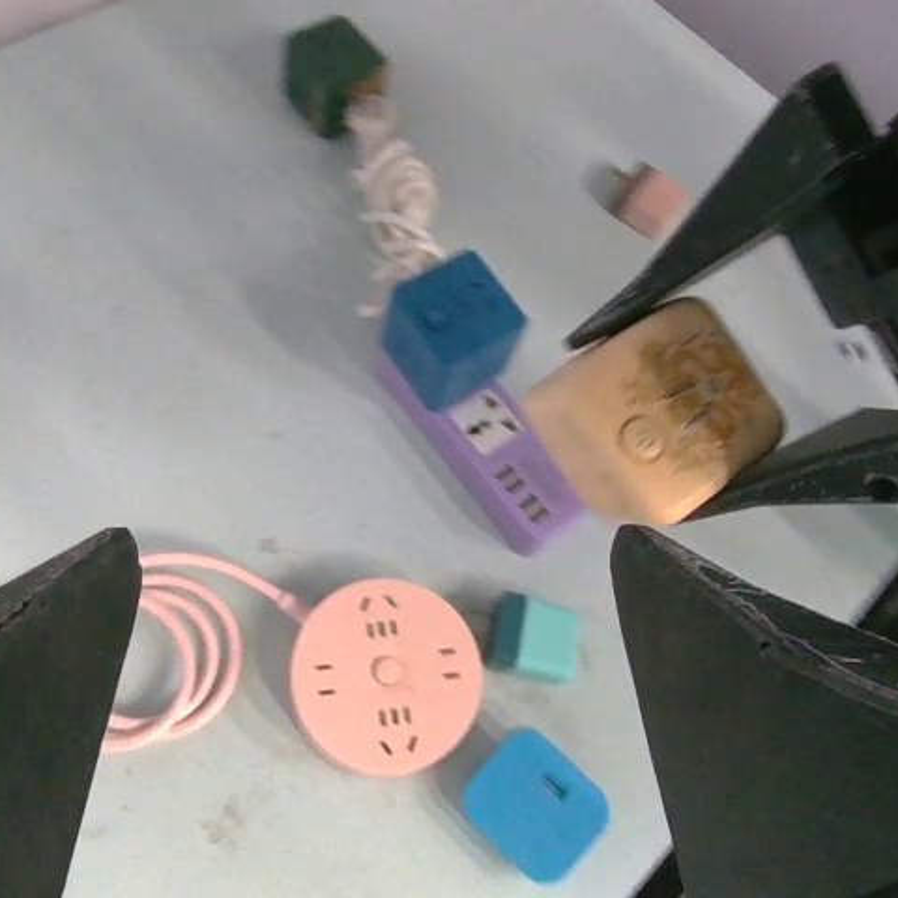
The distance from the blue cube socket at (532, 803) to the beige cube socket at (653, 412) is 249 mm.
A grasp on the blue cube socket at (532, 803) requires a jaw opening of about 64 mm.
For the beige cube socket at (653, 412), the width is 65 mm.
